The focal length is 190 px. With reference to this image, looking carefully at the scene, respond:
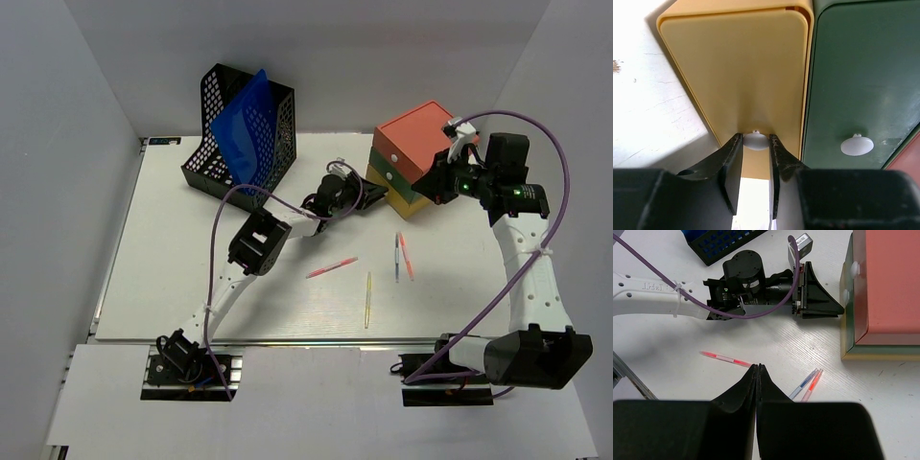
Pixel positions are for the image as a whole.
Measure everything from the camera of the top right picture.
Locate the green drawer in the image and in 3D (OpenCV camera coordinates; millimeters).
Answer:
(862, 71), at (50, -22, 93)

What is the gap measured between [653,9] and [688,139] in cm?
7.3

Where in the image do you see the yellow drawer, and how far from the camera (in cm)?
[742,71], 10.2 cm

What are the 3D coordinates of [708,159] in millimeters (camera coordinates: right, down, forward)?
(-27, 21, 91)

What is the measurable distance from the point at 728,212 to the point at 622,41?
86 millimetres

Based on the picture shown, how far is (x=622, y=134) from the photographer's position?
0.246 ft

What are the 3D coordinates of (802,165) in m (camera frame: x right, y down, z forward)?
(0.018, 0.022, 0.085)

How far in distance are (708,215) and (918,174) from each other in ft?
0.609

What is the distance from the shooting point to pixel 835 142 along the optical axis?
142mm

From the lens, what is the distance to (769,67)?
9.7 centimetres

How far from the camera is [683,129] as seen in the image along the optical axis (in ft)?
0.377

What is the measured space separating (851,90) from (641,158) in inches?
4.33

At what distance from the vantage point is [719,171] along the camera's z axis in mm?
75

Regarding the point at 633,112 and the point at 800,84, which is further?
the point at 800,84

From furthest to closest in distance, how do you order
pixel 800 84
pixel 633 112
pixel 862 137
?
pixel 862 137
pixel 800 84
pixel 633 112

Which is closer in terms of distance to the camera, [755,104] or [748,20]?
[748,20]

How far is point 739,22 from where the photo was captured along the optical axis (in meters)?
0.081

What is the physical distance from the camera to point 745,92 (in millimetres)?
113

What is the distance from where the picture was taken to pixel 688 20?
0.083 m
